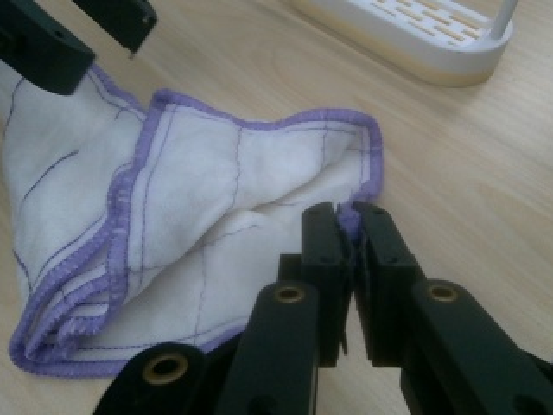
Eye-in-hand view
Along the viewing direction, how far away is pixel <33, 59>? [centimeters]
About 14 centimeters.
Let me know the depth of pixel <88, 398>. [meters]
About 0.14 meters.
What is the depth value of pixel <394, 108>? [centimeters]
About 22 centimeters.
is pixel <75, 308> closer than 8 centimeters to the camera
No.
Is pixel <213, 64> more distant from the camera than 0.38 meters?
No.
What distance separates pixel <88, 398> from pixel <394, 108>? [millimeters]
About 203 millimeters.
